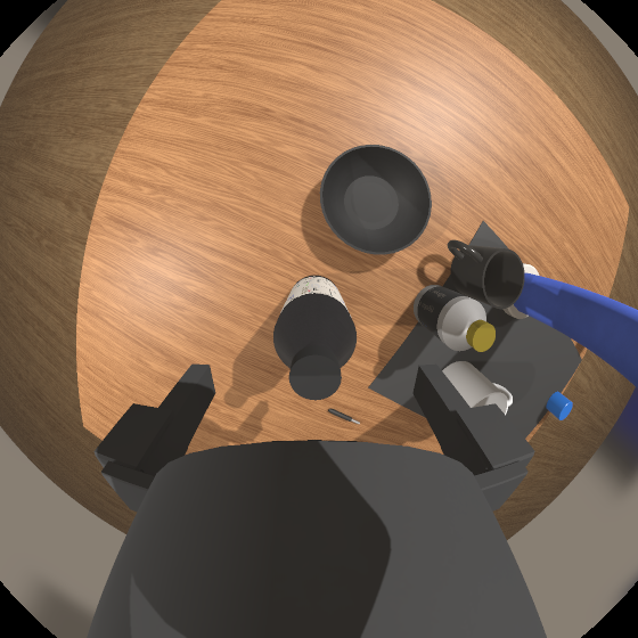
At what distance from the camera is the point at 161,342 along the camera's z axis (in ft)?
1.15

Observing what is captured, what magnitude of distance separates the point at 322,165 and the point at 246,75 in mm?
191

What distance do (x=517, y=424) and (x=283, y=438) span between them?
1.672 feet

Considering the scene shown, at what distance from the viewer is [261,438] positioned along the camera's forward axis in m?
0.40

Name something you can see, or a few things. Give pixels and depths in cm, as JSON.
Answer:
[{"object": "bottle", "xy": [317, 329], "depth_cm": 16.8}, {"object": "bowl", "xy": [375, 199], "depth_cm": 29.5}, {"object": "mug", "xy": [497, 277], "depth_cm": 30.4}, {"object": "cylinder", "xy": [559, 406], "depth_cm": 36.9}, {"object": "plug", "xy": [342, 416], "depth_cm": 38.2}]

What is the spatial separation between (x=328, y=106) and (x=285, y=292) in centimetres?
26.3

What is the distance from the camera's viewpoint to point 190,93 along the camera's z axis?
24.0 cm

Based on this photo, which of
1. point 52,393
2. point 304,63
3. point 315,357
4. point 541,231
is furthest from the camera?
point 52,393

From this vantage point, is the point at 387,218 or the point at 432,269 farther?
the point at 432,269

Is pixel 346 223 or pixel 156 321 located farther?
pixel 156 321

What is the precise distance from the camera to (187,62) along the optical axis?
0.712 feet

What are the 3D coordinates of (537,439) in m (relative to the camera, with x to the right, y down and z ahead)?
(1.903, 1.048, 1.490)

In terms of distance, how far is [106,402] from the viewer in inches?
15.31

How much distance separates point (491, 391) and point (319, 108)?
436mm

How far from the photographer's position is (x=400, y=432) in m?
0.41

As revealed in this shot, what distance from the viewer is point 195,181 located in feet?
0.93

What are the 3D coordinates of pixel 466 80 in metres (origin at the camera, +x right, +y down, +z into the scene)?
(0.235, -0.380, 0.232)

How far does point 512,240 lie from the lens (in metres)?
0.31
